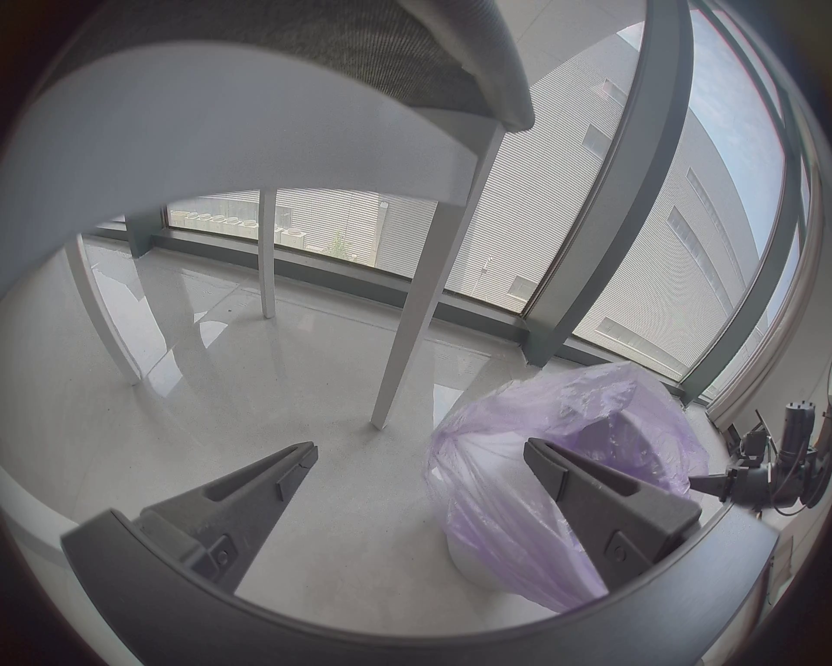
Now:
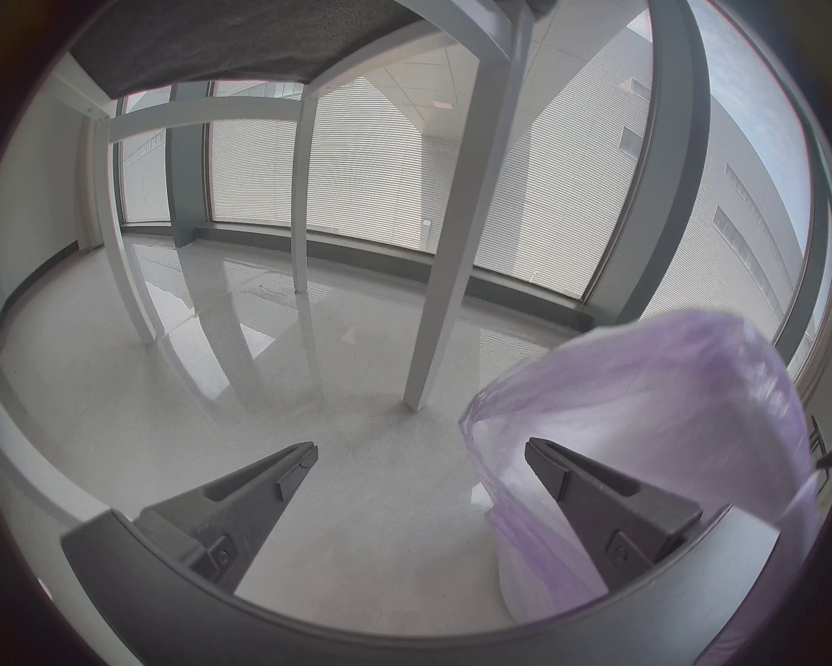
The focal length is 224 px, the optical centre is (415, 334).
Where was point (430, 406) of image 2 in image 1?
[390, 424]
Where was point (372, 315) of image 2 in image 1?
[335, 340]
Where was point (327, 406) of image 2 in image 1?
[310, 431]
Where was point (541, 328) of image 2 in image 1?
[483, 341]
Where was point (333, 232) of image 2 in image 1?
[293, 245]
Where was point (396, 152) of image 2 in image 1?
hidden
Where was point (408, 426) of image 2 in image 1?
[374, 440]
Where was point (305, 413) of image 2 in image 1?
[294, 438]
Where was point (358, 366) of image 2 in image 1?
[330, 393]
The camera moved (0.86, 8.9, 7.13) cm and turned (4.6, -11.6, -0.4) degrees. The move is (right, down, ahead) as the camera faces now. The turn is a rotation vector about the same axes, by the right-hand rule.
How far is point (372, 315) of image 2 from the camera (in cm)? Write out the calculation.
Match in image 1: (335, 340)
Lens distortion: small
With the camera's turn undone = (335, 340) rotated by (-4.6, 11.6, 0.4) degrees = (383, 357)
Parallax in y = 357 - 315 = 42 px
Pixels from centre = 357 - 334 = 23 px
Depth = (focal length × move down - pixels from centre × move ahead) / parallax = (224 × 8.9 - 23 × 7.13) / 42 = (1993.6 - 163.99) / 42 = 1829.61 / 42 = 43.6 cm
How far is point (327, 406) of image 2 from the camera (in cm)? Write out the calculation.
Match in image 1: (310, 431)
Lens distortion: too large to triangulate
Depth ≈ 26.3 cm
